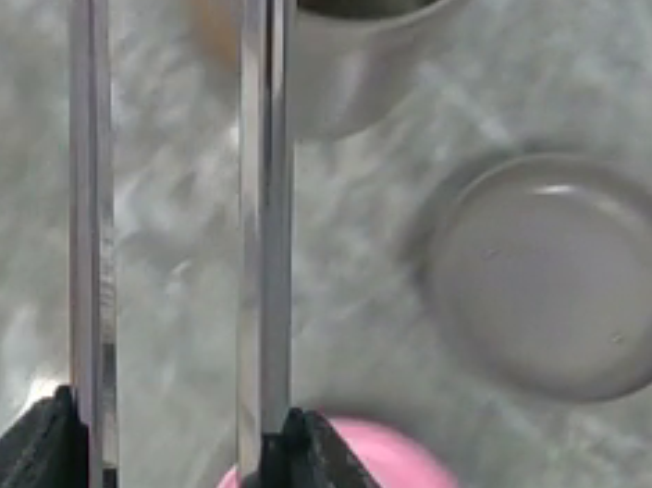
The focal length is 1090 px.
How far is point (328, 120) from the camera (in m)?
0.439
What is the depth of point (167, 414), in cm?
46.9
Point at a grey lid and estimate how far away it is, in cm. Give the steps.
Position in the image: (559, 264)
Opposite edges: (511, 384), (617, 173)
Span in the image = sqrt((617 - 511)^2 + (384 - 173)^2) = 236 px
Real span ≈ 10.4 cm
Distance from the camera = focal length * real span / span in the image = 1090 * 10.4 / 236 = 48.0 cm
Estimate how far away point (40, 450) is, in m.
0.121
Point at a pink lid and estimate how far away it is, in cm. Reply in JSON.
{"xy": [398, 461], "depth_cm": 44.9}
